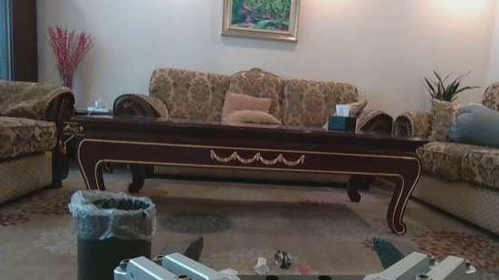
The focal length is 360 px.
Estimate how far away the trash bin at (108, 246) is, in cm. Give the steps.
True size ~ 20.5 cm
Edges: (78, 246), (150, 246)
Size in pixels = 150 - 78 = 72 px
Distance = focal length * true size / size in pixels = 360 * 20.5 / 72 = 102.5 cm
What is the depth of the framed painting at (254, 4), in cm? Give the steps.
True size ~ 77.6 cm
Edges: (223, 2), (298, 8)
Size in pixels = sqrt((298 - 223)**2 + (8 - 2)**2) = 75 px
Distance = focal length * true size / size in pixels = 360 * 77.6 / 75 = 372.5 cm
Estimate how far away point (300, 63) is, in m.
3.825
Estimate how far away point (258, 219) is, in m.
2.002
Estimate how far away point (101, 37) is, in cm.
359.7
